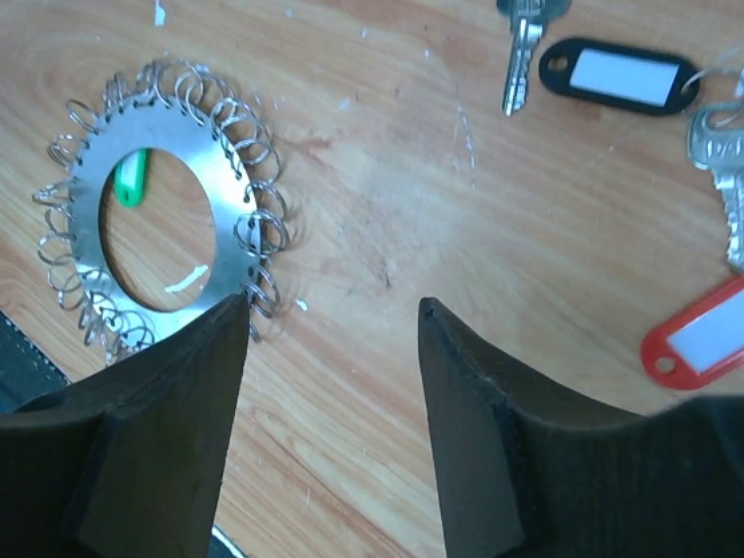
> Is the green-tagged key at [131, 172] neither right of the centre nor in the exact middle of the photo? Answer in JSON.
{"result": "yes"}
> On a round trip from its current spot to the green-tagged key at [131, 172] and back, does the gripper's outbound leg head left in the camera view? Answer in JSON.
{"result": "yes"}
